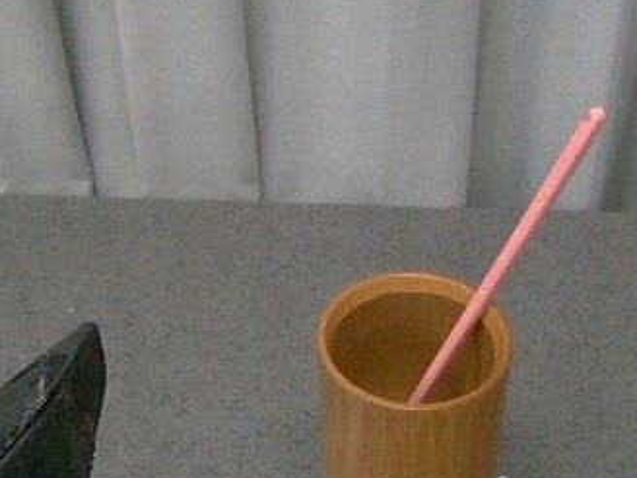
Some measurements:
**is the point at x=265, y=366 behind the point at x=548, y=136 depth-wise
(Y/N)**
N.

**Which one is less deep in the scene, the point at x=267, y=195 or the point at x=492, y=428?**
The point at x=492, y=428.

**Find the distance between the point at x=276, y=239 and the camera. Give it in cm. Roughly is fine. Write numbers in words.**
Fifty-nine centimetres.

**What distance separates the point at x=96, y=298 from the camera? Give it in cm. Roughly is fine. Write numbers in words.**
Fifty-four centimetres.

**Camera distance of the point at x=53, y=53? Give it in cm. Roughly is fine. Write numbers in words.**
Fifty-seven centimetres.

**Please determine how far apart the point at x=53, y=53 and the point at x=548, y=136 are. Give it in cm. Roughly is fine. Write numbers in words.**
Thirty-nine centimetres.

